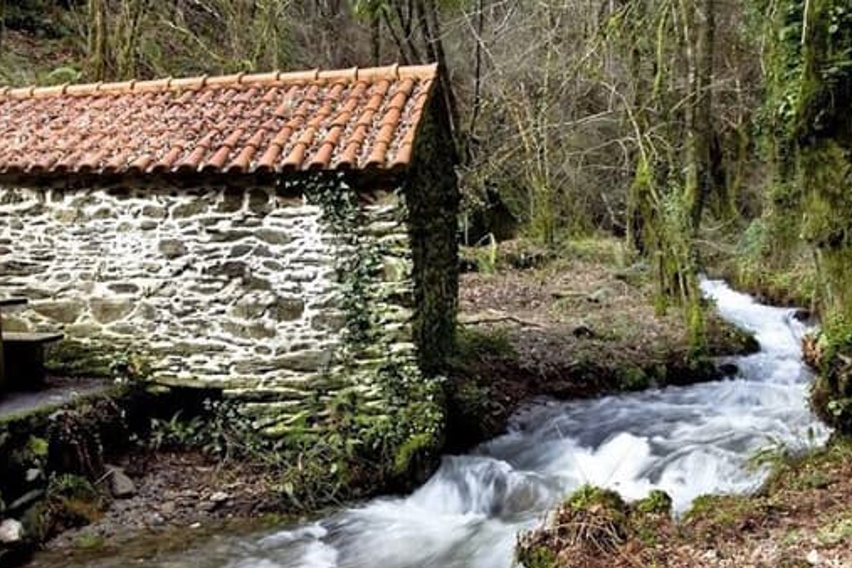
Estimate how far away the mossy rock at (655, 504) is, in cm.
483.6
